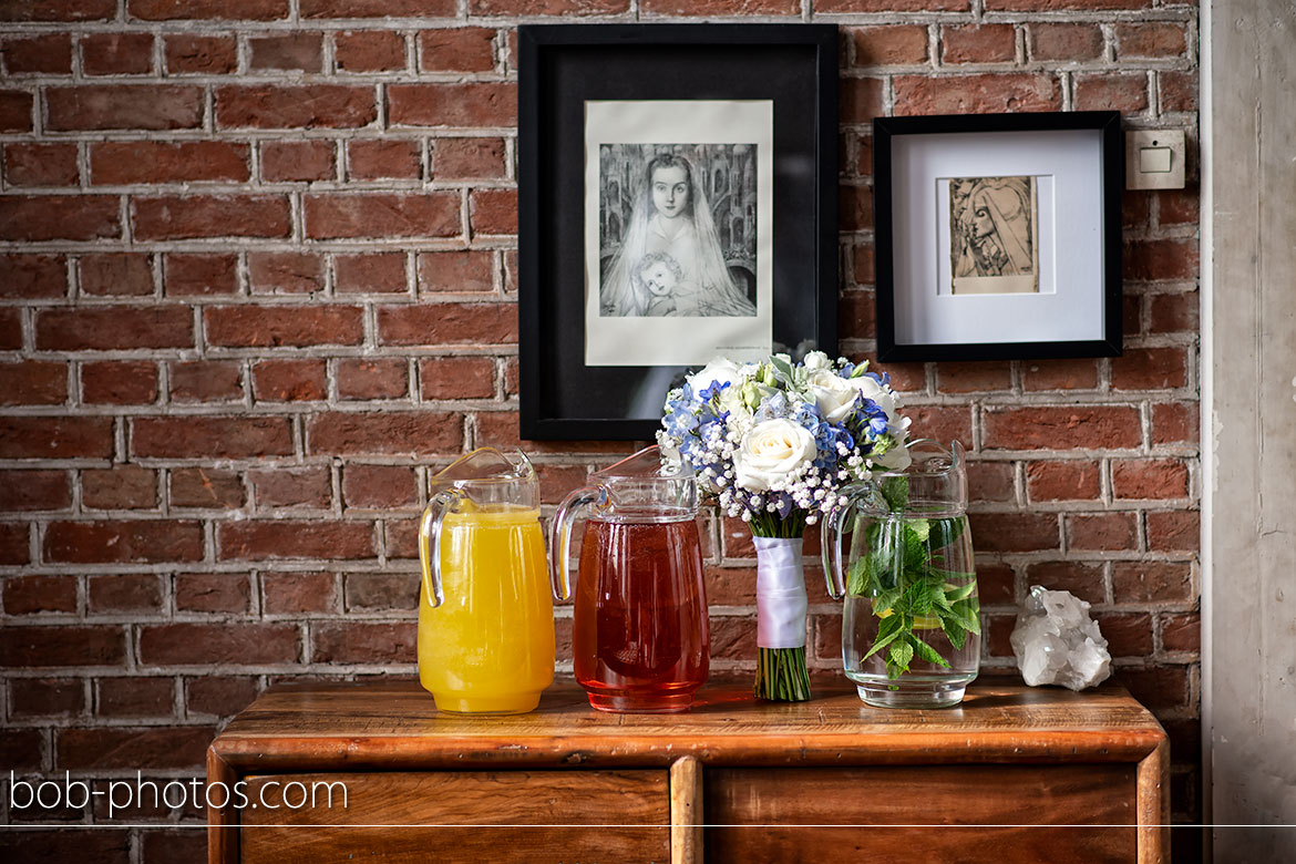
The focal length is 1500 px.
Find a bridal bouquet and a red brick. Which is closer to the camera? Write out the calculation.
Bridal bouquet: at (782, 473), depth: about 144.2 cm
Red brick: at (976, 93), depth: about 166.7 cm
Depths: 144.2 < 166.7
Closer to the camera: bridal bouquet
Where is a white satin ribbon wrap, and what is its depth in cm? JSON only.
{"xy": [780, 594], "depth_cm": 152.5}
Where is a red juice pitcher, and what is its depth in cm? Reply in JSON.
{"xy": [635, 587], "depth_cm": 148.4}
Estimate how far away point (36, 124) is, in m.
1.67
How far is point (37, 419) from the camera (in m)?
1.67
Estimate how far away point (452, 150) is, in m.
1.67
